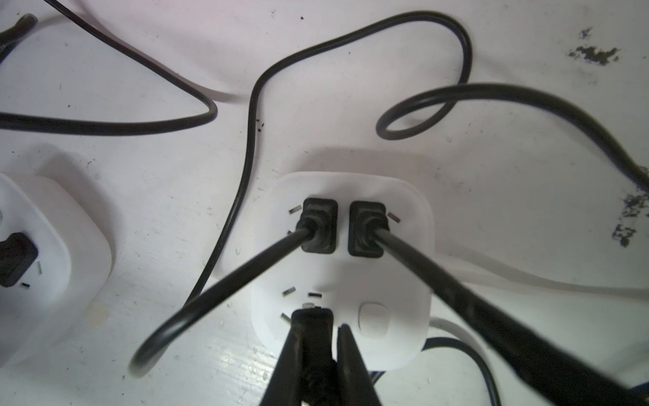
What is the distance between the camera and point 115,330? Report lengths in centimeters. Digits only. 16.5
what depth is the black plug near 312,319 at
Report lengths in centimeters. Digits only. 9.0
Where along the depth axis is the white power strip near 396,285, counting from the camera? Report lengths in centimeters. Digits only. 12.7
